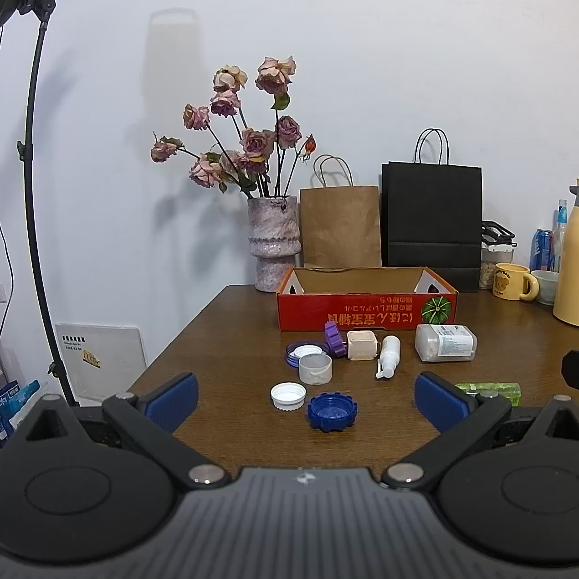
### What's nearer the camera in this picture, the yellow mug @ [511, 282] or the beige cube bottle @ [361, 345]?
The nearer one is the beige cube bottle.

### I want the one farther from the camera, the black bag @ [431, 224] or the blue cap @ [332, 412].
I think the black bag.

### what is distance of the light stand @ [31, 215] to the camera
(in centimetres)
61.7 cm or so.

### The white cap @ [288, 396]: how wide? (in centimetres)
Roughly 4.1 cm.

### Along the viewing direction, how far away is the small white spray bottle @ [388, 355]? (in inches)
That's 18.3 in.

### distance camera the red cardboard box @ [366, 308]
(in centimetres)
59.9 cm, roughly.

